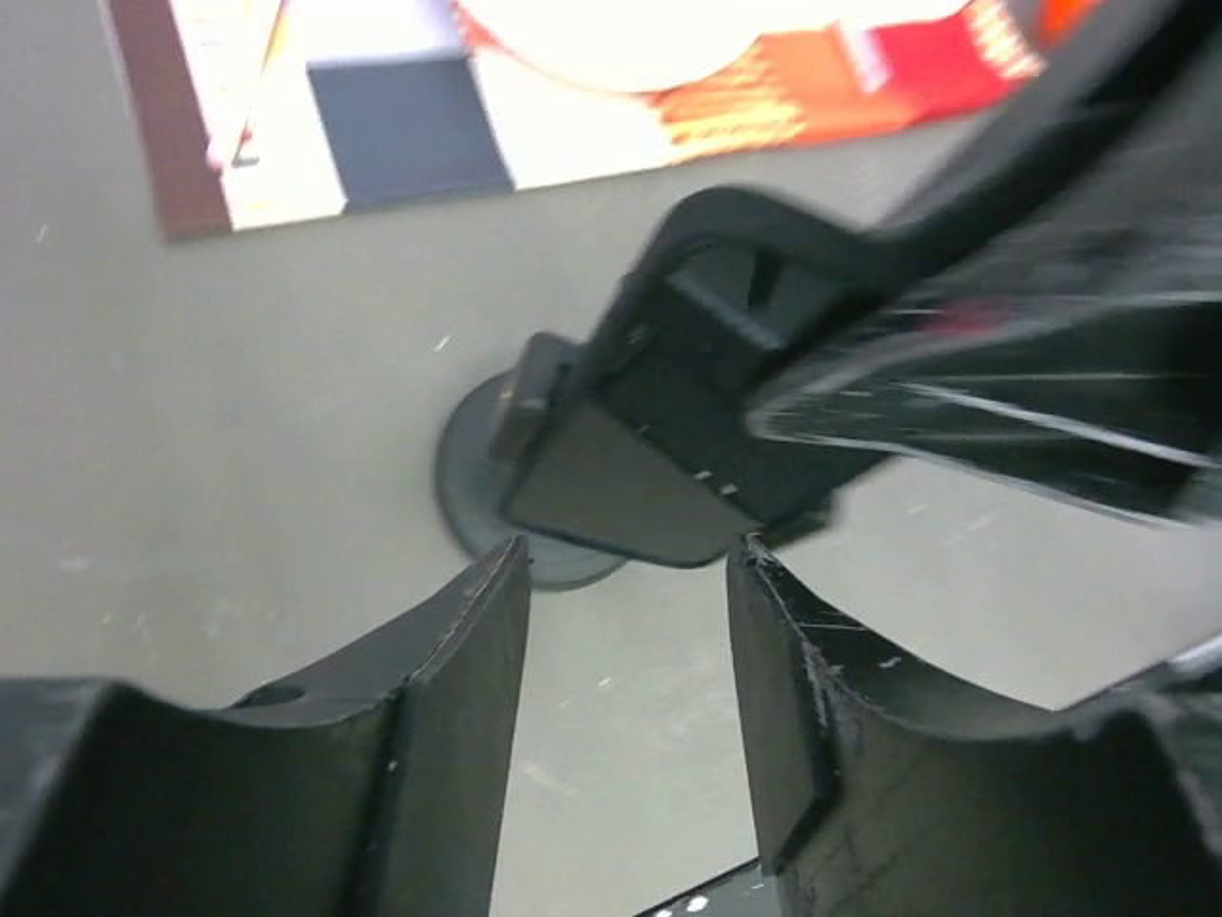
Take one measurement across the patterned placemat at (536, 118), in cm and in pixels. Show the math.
True span ≈ 47.1 cm
Endpoints: (138, 118), (930, 118)
Span in pixels = 930 − 138 = 792 px
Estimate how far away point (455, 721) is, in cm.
8.7
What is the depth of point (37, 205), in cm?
33.5
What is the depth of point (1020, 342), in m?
0.110
